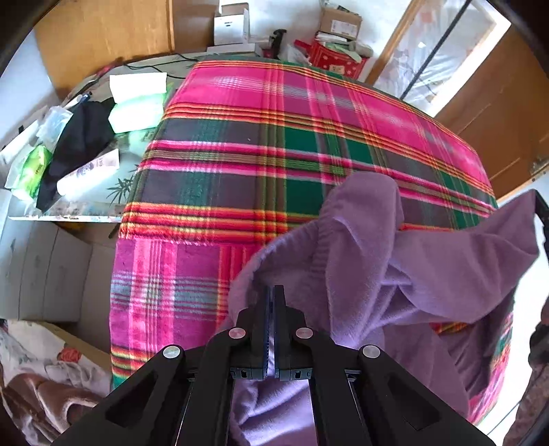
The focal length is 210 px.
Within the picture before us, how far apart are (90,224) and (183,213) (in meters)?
1.03

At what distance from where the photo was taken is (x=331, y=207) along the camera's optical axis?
0.526 feet

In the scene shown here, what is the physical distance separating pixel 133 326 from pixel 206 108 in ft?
0.81

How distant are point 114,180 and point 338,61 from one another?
1.03m

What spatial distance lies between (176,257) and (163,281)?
0.95 inches

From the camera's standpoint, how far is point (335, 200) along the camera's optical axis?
0.529 feet

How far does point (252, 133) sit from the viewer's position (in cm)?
21.6

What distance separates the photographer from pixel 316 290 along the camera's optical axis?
0.15 m

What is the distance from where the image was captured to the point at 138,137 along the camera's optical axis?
0.33 m

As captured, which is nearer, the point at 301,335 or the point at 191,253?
the point at 301,335

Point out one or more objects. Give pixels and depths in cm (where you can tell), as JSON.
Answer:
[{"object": "cluttered side table", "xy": [132, 150], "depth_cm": 32.4}, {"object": "purple fleece garment", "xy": [411, 267]}, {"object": "ribbed cuff", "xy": [321, 247], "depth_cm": 15.9}, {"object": "plaid blanket", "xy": [257, 144], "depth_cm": 21.2}]

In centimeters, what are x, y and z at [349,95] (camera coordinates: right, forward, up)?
(12.8, 28.4, 23.7)

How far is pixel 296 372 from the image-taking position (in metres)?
0.06

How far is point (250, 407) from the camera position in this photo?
0.12 metres

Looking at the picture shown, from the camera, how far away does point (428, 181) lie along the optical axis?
0.837 ft

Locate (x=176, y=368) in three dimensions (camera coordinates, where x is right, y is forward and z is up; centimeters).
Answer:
(-3.3, 5.6, -4.5)

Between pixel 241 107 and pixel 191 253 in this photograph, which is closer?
pixel 191 253

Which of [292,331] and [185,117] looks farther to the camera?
[185,117]
